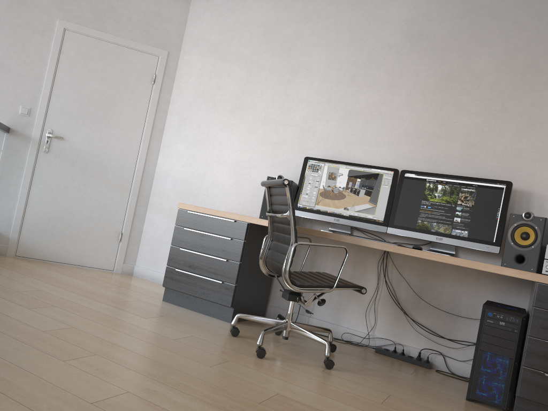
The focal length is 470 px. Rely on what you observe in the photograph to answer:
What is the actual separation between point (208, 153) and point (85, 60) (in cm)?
140

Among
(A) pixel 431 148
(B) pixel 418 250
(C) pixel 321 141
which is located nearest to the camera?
(B) pixel 418 250

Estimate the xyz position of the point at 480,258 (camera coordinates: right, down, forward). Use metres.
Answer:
(1.36, 0.35, 3.12)

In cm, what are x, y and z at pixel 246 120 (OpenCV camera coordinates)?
(-24, -74, 409)

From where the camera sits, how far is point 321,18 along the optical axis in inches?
153

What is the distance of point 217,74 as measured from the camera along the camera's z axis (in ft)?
14.1

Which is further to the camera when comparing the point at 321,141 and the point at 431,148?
the point at 321,141

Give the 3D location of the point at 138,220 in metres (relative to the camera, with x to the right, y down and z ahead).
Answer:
(-1.27, 0.14, 4.45)

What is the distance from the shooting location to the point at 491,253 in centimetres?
310

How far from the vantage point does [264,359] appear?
8.47 feet

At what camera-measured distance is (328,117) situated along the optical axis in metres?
3.74

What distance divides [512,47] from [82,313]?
3.24 metres

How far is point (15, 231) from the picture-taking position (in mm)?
4133

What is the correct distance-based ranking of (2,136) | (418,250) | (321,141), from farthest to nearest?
(2,136) > (321,141) > (418,250)

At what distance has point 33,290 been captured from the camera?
10.2ft

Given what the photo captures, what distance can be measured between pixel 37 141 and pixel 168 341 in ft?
8.40

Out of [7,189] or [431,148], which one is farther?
[7,189]

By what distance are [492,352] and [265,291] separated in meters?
1.67

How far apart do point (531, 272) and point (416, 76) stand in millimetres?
1664

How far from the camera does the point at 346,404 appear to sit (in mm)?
2133

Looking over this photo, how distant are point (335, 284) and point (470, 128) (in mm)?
1511

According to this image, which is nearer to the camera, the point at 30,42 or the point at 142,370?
the point at 142,370

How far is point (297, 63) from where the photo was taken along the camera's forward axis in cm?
393
